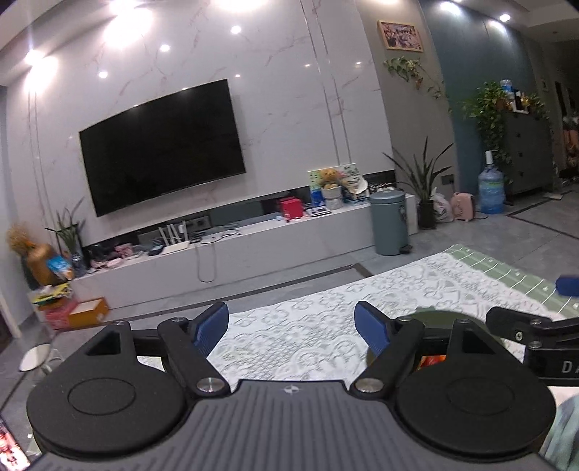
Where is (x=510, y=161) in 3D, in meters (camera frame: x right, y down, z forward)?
(2.222, -0.811, 1.958)

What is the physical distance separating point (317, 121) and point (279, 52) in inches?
25.34

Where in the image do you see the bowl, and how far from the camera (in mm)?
[440, 319], 364 mm

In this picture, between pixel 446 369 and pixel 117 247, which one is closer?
pixel 446 369

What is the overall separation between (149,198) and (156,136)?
446 mm

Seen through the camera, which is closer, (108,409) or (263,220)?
(108,409)

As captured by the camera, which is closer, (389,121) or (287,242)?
(287,242)

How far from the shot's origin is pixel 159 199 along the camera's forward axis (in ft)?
6.054

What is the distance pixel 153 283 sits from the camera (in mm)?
1748

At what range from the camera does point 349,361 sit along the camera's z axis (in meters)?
0.425

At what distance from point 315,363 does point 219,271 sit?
1473mm

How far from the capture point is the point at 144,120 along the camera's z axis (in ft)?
5.213

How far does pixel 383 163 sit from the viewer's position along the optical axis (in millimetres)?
2089

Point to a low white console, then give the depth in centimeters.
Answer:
[235, 250], 179.6 centimeters

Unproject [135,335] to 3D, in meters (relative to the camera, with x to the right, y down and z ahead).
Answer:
(-0.059, 0.036, 0.086)

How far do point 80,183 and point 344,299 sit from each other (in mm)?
2187

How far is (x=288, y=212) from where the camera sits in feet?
6.308

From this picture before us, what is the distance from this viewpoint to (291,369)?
43.7 cm

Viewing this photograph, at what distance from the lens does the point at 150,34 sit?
4.766 ft

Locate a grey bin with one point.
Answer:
(389, 221)
